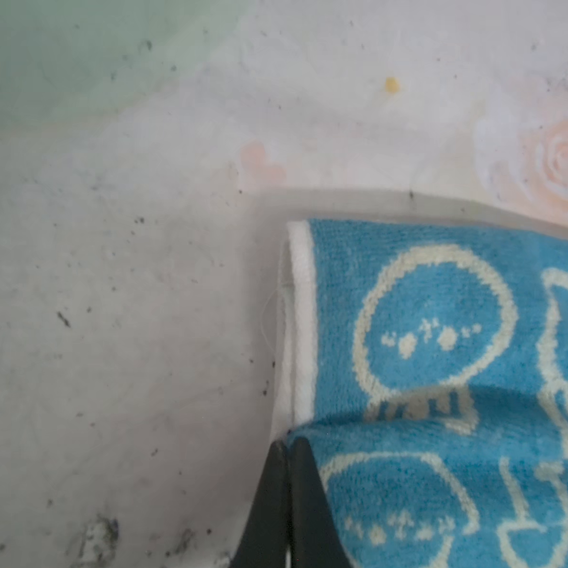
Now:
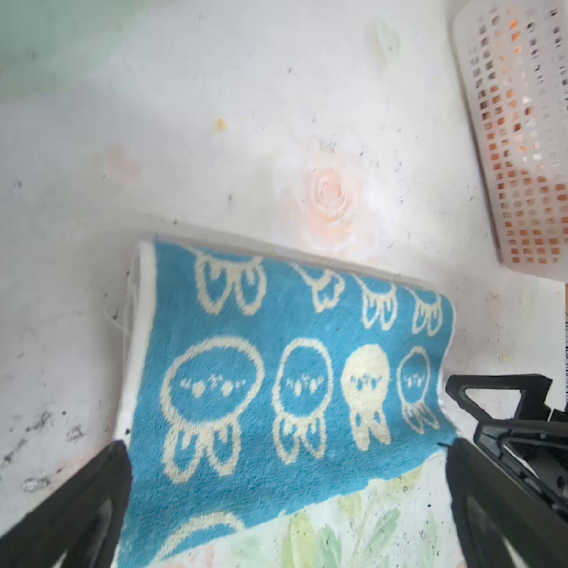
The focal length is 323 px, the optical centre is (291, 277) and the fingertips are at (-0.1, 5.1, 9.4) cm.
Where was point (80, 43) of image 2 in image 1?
[200, 16]
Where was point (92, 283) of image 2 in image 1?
[234, 346]
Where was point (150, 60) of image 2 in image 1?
[288, 16]
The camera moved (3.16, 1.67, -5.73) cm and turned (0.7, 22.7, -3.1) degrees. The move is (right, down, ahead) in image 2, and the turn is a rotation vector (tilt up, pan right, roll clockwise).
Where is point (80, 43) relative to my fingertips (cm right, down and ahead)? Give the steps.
Same point in image 1: (200, 16)
Lens distortion: small
Without the rotation = (200, 16) rotated by (-0.7, -22.7, 3.1) degrees = (56, -42)
Shift in y = -42 − 43 = -85 px
Pixels from centre = -42 − 277 = -319 px
Depth = (focal length × move down − pixels from centre × move ahead) ÷ shift = (323 × 1.67 − (-319) × (-5.73)) ÷ (-85) = (539.41 − 1827.87) ÷ (-85) = -1288.46 ÷ (-85) = 15.2 cm
Right of the camera ≈ -9.9 cm
Down from the camera ≈ -10.3 cm
From the fingertips = (right, down, depth) − fingertips = (-9.9, -10.3, 15.2) − (-0.1, 5.1, 9.4) = (-9.8, -15.4, 5.8) cm
Between the fingers? no
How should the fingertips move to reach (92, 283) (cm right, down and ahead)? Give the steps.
Same point in image 1: (234, 346)
Lens distortion: small
Without the rotation = (234, 346) rotated by (-0.7, -22.7, 3.1) degrees = (78, 355)
Shift in y = 355 − 283 = 72 px
Pixels from centre = 355 − 277 = 78 px
Depth = (focal length × move down − pixels from centre × move ahead) ÷ shift = (323 × 1.67 − 78 × (-5.73)) ÷ 72 = (539.41 − (-446.94)) ÷ 72 = 986.35 ÷ 72 = 13.7 cm
Right of the camera = (x − centre x) × depth ÷ focal length = (92 − 291) × 13.7 ÷ 323 = -8.4 cm
Down from the camera = (y − centre y) × depth ÷ focal length = (283 − 277) × 13.7 ÷ 323 = 0.3 cm
From the fingertips = (right, down, depth) − fingertips = (-8.4, 0.3, 13.7) − (-0.1, 5.1, 9.4) = (-8.3, -4.8, 4.3) cm
Between the fingers? no
